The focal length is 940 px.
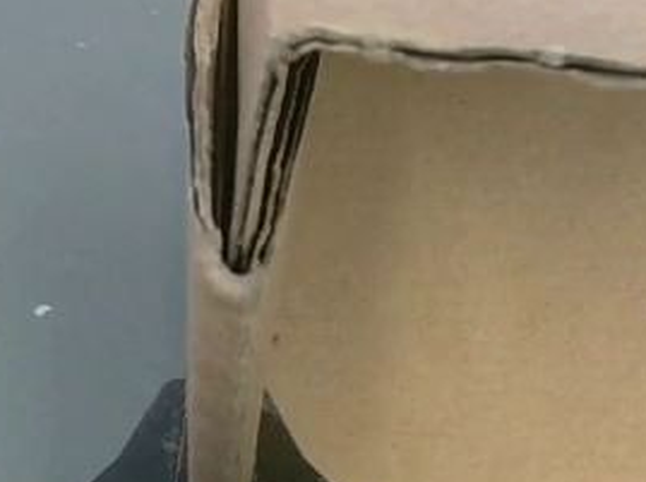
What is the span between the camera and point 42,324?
0.768 ft

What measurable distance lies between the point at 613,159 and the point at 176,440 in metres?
0.098

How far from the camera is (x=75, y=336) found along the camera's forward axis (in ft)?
0.771

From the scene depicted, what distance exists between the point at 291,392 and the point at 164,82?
0.122m

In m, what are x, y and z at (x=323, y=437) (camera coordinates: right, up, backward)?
(0.000, -0.037, -0.174)

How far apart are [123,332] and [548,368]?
11.0 centimetres

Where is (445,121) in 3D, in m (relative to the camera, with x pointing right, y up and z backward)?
(0.020, 0.020, -0.164)

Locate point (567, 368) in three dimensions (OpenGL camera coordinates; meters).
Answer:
(0.045, -0.024, -0.180)

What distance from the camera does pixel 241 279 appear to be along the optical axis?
0.276 feet

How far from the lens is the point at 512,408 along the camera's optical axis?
0.592 ft

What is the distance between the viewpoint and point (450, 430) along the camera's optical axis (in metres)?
0.179

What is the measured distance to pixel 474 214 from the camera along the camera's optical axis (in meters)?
0.170

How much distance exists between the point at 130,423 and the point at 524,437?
9.9cm

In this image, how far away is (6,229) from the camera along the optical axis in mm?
241

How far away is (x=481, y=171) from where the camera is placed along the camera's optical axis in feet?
0.552

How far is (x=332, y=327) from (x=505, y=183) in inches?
1.55

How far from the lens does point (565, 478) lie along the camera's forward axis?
187 mm
